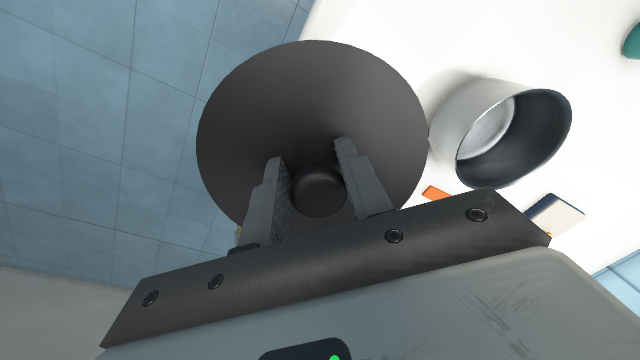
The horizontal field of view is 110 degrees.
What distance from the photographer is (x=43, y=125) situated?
1210mm

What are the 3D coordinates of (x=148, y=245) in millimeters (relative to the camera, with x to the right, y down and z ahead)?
(-1326, 507, 1758)

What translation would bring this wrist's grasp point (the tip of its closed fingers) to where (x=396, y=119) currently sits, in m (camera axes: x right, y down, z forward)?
(0.054, -0.025, -0.009)

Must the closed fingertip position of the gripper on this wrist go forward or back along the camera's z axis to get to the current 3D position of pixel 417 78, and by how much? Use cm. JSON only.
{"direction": "forward", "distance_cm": 21.2}

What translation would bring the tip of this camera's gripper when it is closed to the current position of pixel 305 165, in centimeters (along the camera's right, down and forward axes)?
(-0.4, 0.3, 0.1)

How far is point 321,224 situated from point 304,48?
12.7 centimetres

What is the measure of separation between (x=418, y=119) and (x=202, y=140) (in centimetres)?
13.8

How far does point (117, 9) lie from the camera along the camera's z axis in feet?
3.18

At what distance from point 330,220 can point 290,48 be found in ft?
0.41

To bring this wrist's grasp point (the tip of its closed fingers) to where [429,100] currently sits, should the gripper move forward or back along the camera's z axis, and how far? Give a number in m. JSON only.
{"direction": "forward", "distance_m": 0.234}

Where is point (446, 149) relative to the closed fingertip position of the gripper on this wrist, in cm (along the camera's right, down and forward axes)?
(20.8, -3.5, 21.1)

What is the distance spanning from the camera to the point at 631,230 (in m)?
0.63

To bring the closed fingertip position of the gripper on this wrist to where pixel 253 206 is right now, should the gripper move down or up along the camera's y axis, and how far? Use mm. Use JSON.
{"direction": "down", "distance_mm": 26}

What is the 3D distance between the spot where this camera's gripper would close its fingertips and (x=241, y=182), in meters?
0.05

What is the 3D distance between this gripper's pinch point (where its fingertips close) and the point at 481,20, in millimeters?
366

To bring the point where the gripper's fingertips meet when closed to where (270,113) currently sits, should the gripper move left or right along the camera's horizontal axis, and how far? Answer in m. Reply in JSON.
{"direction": "left", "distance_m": 0.024}

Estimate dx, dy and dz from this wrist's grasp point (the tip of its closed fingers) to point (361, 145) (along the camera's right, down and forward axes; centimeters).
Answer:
(3.3, -1.0, -0.2)

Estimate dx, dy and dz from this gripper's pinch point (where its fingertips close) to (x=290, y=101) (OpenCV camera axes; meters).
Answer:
(-0.011, -0.032, -0.020)

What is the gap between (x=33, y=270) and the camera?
1.82 metres

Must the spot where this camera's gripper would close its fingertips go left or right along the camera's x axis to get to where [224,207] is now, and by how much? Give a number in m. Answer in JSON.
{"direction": "left", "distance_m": 0.067}
